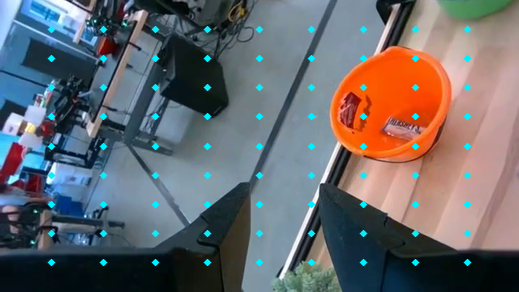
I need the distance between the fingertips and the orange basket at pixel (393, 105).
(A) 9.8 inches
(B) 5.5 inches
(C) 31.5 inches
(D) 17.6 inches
(D) 17.6 inches
